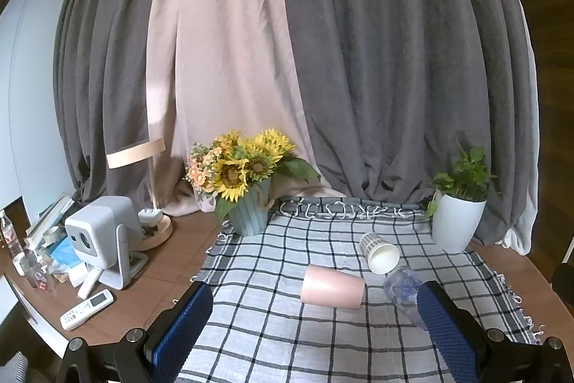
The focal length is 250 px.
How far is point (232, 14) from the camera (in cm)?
50.2
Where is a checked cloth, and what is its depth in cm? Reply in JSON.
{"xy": [282, 371], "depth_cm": 31.5}
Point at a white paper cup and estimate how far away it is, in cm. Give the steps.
Location: (381, 254)
Opposite edges: (369, 267), (386, 240)
Size in pixels = sqrt((386 - 369)**2 + (267 - 240)**2) = 32 px
Physical size ~ 6.7 cm
Depth = focal length * physical size / size in pixels = 250 * 6.7 / 32 = 52.3 cm
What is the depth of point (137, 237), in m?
0.489
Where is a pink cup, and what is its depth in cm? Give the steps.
Location: (325, 287)
Opposite edges: (302, 282), (363, 293)
Size in pixels = sqrt((363 - 302)**2 + (293 - 282)**2) = 62 px
Physical size ~ 10.6 cm
Depth = focal length * physical size / size in pixels = 250 * 10.6 / 62 = 42.7 cm
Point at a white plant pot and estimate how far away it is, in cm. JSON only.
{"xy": [455, 219], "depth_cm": 53.5}
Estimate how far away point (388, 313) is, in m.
0.417
